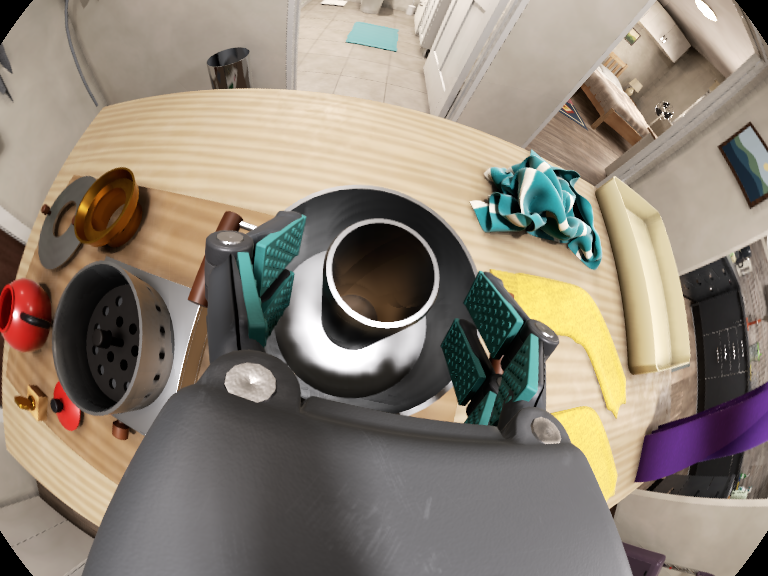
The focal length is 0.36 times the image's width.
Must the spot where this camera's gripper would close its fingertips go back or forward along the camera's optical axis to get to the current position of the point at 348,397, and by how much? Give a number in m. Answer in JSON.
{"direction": "forward", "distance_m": 0.111}

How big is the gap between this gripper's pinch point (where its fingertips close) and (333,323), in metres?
0.048

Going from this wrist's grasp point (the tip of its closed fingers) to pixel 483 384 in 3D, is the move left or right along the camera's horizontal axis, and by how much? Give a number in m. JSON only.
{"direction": "right", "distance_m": 0.047}

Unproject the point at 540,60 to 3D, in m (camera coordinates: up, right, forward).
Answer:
(1.061, 0.730, 0.812)

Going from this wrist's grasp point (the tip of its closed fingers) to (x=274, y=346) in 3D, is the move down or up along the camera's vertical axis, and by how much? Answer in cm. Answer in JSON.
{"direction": "down", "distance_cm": 4.5}

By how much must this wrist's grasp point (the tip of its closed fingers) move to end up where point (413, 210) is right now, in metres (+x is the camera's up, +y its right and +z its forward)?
(0.063, 0.024, 0.074)

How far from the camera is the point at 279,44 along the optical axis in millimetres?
849

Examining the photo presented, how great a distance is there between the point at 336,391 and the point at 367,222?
0.552 feet

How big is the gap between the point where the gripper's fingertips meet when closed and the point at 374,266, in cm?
7.2

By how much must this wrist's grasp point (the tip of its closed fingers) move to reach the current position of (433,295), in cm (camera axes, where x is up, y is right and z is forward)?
(0.1, 2.6, 0.6)

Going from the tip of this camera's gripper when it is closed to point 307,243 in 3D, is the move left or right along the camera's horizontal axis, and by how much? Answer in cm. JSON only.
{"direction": "left", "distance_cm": 6.7}

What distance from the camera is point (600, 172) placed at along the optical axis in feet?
6.617

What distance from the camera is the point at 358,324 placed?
124mm

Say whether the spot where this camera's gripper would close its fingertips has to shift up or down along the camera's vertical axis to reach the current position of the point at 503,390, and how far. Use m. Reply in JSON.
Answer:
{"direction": "down", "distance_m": 0.028}

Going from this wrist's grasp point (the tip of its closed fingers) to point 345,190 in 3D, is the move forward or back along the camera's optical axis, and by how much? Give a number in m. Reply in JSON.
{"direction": "forward", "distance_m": 0.056}

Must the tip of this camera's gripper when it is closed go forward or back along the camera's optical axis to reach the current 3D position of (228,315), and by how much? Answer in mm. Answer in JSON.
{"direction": "back", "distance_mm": 77}

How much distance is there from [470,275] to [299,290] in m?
0.160

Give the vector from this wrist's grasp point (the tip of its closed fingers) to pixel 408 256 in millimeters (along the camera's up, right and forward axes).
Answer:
(23, 16, 32)

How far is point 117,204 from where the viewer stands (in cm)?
23.5

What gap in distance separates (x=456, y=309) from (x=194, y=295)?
197mm
